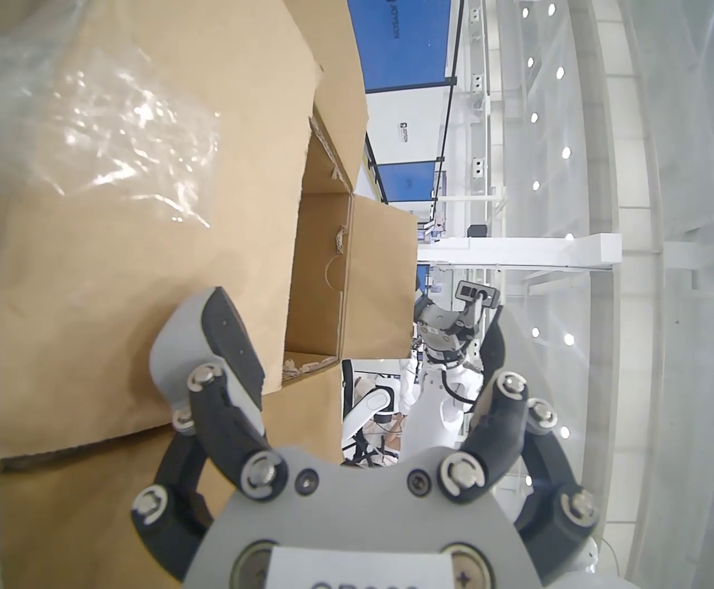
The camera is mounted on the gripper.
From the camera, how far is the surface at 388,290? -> Roughly 0.39m.
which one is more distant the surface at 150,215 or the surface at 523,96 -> The surface at 523,96, I'd say.
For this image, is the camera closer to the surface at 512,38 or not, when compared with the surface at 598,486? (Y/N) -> N.
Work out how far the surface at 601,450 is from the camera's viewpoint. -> About 4.51m.
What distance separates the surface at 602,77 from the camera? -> 4.40m from the camera.
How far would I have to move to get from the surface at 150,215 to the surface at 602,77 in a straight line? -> My estimate is 7.40m.
